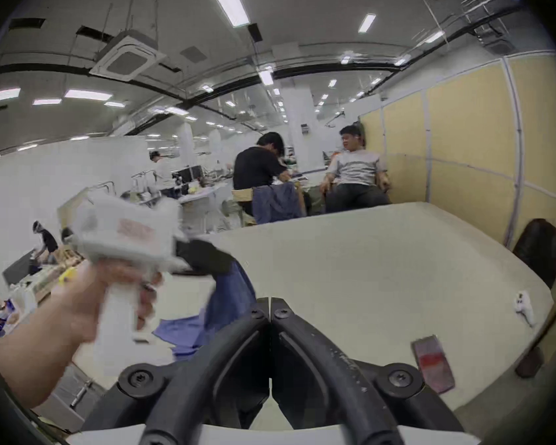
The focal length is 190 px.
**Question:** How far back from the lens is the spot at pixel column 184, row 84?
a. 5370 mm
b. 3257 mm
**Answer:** a

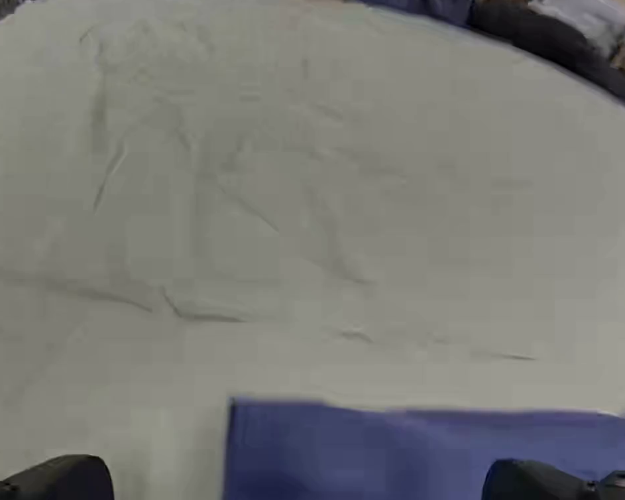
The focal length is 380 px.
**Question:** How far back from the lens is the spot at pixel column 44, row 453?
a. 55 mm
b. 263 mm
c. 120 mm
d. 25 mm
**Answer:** c

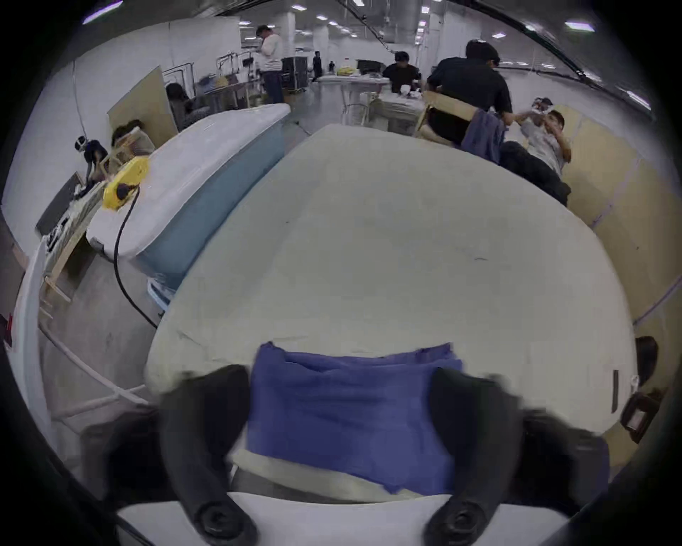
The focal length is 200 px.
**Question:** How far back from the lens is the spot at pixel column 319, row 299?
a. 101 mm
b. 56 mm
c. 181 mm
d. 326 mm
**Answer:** d

